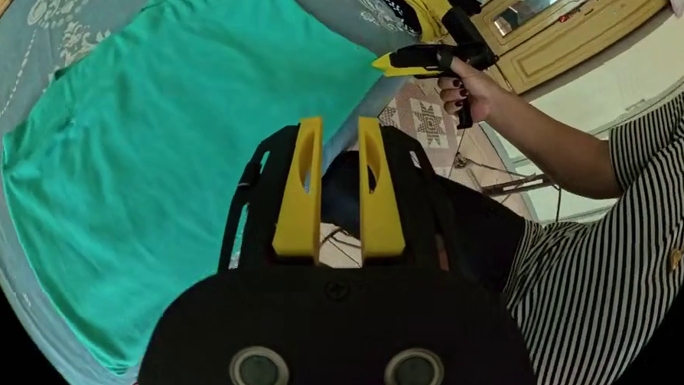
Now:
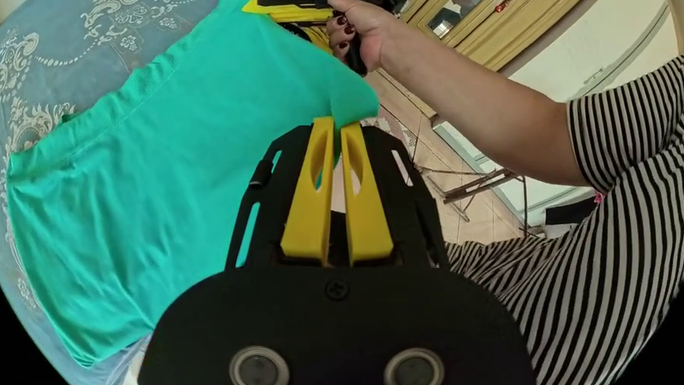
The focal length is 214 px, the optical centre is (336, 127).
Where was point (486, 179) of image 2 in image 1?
[524, 181]
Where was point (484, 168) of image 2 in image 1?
[519, 172]
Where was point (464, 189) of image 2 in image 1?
[501, 187]
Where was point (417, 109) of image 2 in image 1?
hidden
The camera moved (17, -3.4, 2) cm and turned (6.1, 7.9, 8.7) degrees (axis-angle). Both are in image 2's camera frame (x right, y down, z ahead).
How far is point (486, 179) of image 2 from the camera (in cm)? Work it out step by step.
Match in image 1: (524, 181)
Lens distortion: too large to triangulate
Estimated depth ≈ 120.3 cm
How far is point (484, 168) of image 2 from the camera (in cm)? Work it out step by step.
Match in image 1: (519, 172)
Lens distortion: too large to triangulate
Estimated depth ≈ 184.8 cm
